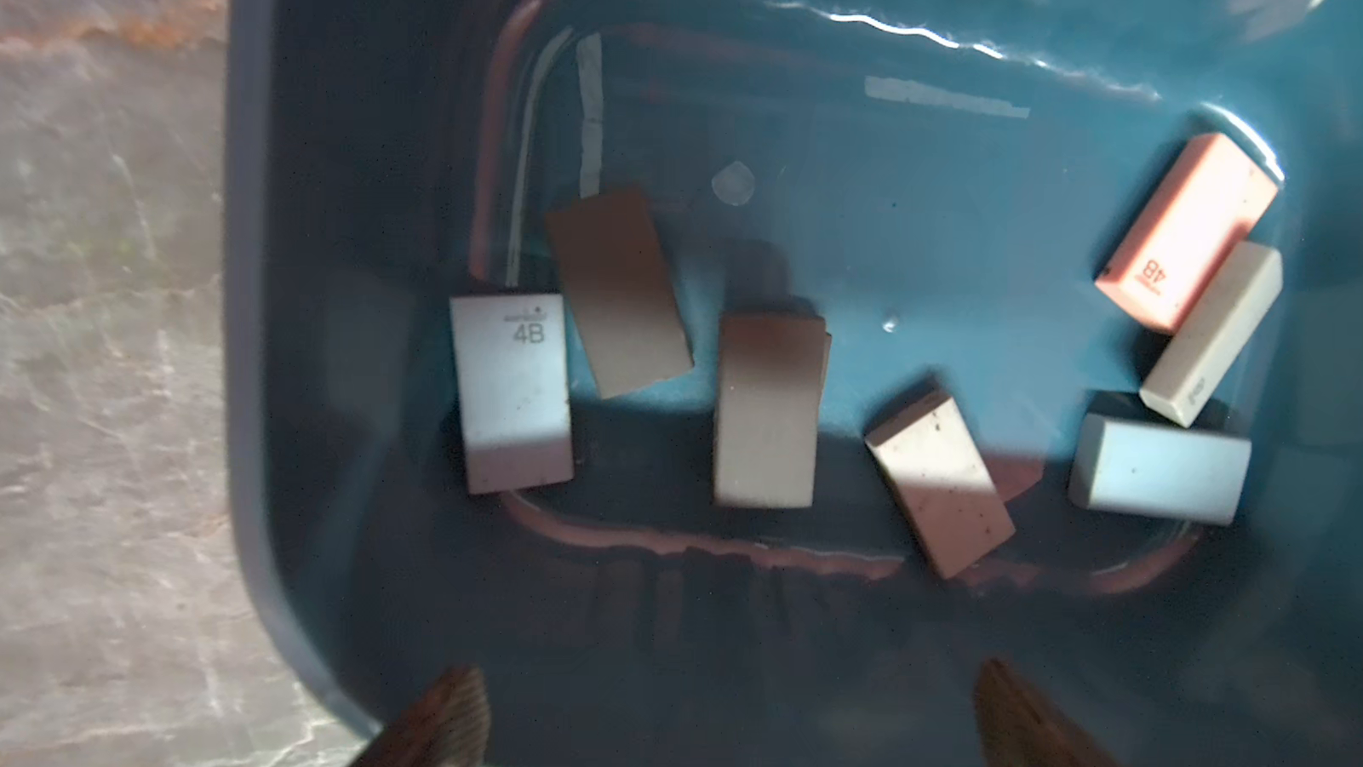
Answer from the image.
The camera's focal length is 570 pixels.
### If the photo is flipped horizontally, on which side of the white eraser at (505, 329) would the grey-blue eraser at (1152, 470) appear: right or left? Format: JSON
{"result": "left"}

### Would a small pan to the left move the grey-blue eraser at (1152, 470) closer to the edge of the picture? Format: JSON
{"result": "yes"}

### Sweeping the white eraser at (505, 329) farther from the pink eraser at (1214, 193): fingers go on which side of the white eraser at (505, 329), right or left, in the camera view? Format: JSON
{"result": "right"}

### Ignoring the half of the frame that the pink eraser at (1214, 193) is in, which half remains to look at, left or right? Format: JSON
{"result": "left"}

